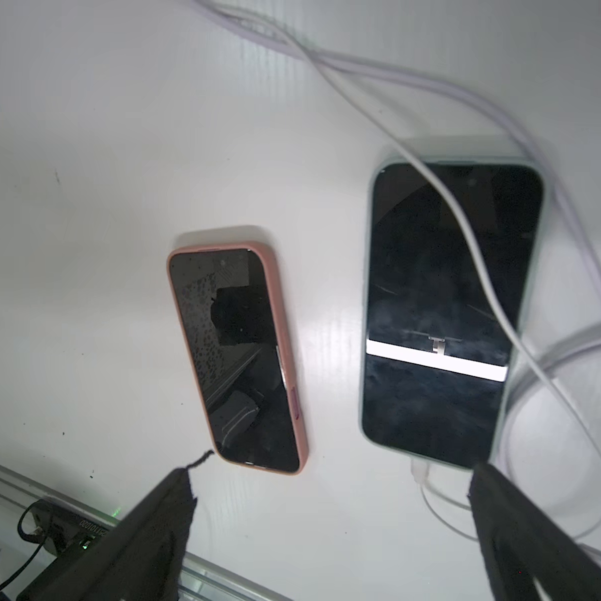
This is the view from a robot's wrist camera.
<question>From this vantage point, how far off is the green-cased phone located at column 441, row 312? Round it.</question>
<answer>I'd say 17 cm.</answer>
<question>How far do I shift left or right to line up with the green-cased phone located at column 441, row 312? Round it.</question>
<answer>That's 6 cm right.</answer>
